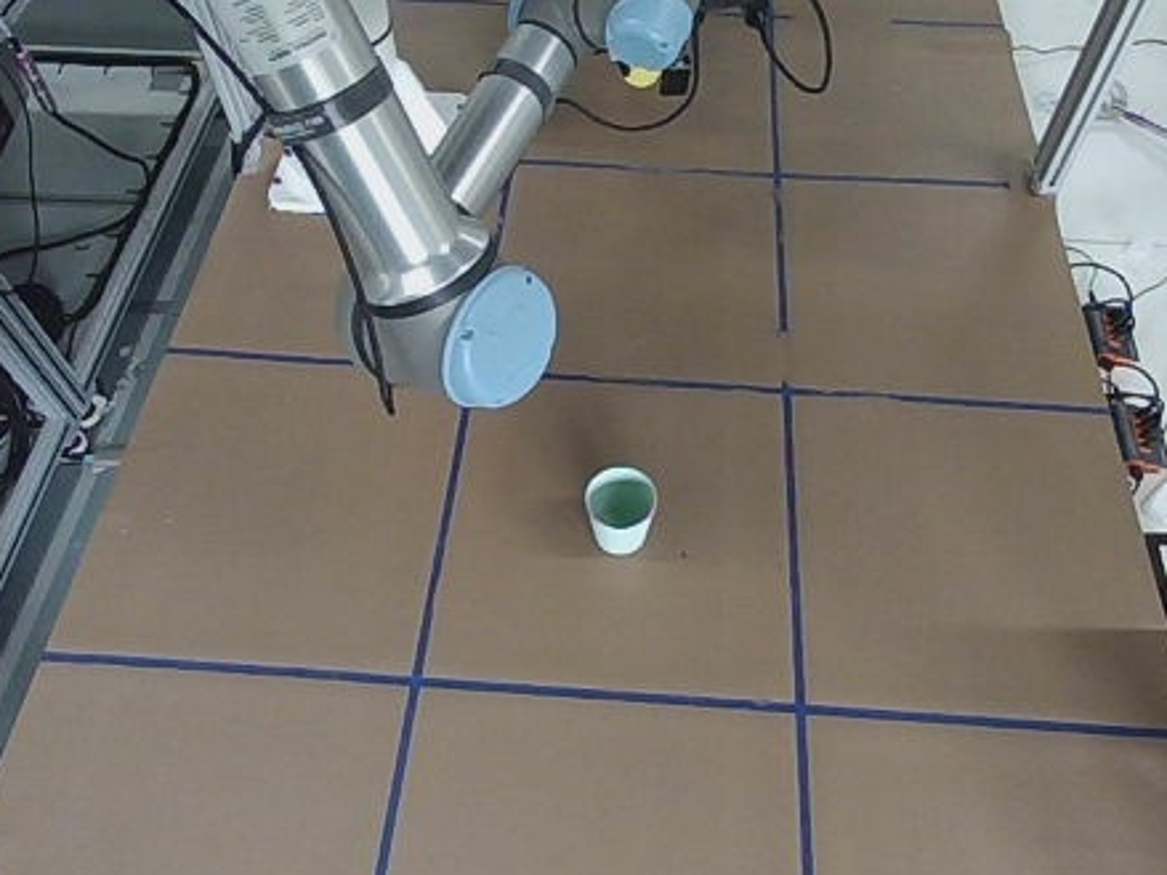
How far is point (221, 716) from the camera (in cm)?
100.2
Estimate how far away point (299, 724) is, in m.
0.998
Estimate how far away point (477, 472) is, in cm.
116.4
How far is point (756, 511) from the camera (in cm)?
113.7
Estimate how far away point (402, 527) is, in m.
1.125
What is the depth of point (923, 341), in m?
1.284
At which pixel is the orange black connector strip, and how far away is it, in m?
(1141, 424), 1.284 m
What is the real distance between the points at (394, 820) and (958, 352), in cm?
87.4
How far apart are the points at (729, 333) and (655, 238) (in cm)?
19.6
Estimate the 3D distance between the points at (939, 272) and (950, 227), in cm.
9.3
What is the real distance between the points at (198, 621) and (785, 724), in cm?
63.2
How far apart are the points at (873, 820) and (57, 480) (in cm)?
184.9
